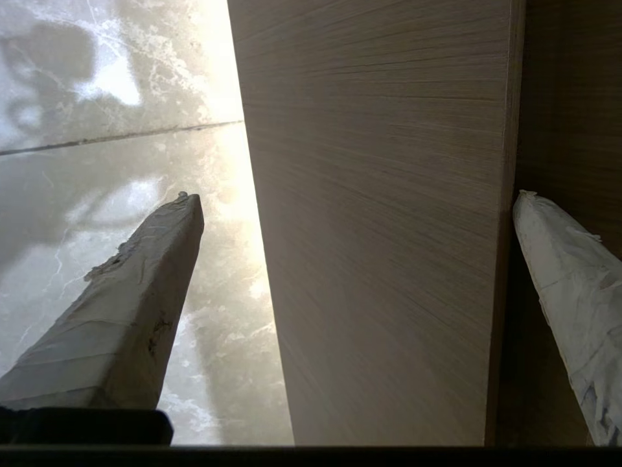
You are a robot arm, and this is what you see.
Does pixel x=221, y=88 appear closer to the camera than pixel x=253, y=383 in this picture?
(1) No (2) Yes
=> 2
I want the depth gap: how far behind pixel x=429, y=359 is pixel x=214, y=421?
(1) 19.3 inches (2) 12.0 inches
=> 1
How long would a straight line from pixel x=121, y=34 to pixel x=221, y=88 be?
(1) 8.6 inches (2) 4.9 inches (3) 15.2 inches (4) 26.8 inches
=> 2
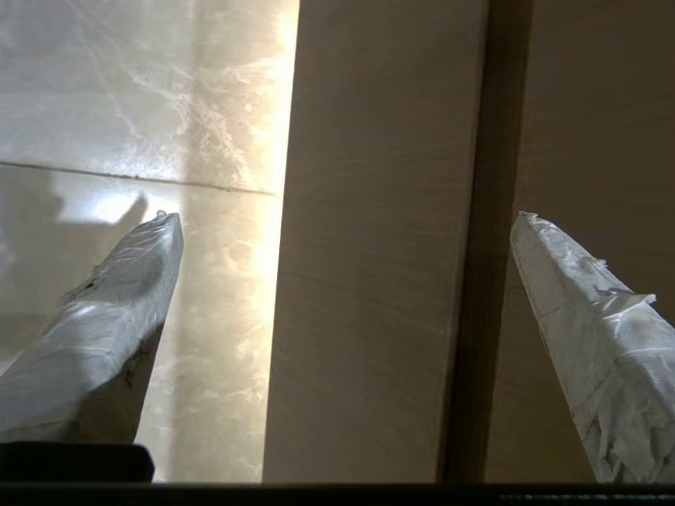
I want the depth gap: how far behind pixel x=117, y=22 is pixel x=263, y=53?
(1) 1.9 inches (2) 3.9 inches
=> 2
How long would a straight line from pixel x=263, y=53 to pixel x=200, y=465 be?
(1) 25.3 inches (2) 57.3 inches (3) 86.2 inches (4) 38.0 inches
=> 1
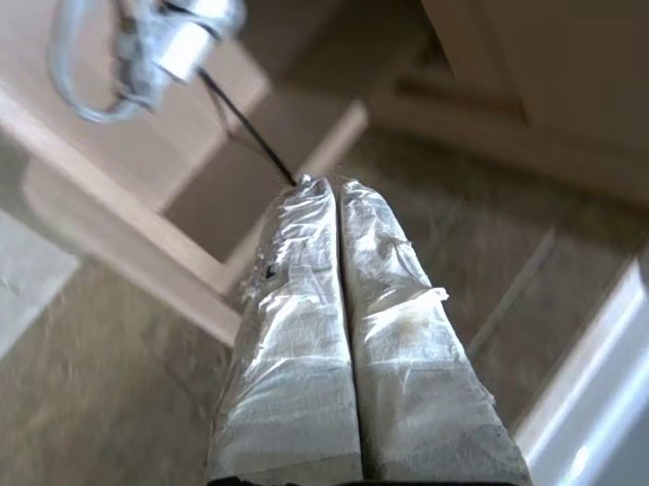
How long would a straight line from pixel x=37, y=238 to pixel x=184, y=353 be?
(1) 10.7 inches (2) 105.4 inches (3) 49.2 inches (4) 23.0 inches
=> 1
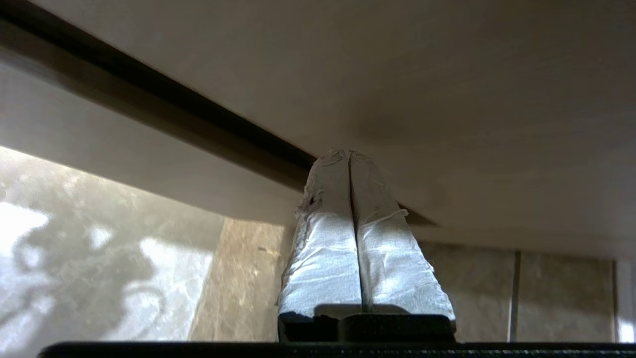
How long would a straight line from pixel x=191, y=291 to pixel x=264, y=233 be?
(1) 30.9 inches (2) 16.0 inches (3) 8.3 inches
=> 3
